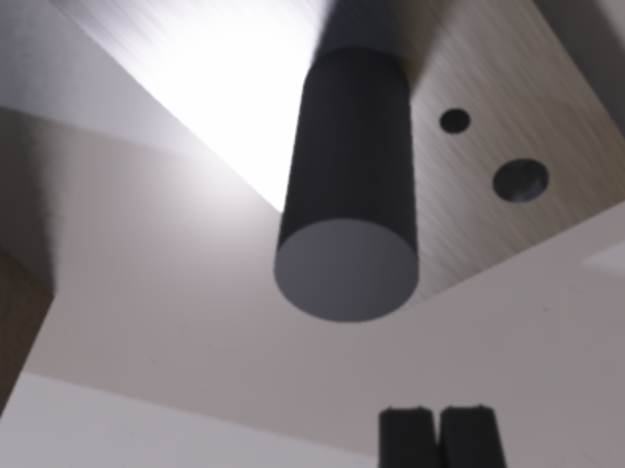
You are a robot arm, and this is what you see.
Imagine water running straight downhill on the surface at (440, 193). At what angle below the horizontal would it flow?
0°
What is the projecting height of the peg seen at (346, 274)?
6.7 cm
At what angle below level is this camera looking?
48°
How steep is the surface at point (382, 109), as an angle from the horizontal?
90°
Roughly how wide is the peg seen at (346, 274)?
2.9 cm
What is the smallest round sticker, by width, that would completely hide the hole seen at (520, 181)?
1.6 cm
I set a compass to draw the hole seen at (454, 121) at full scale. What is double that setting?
0.9 cm
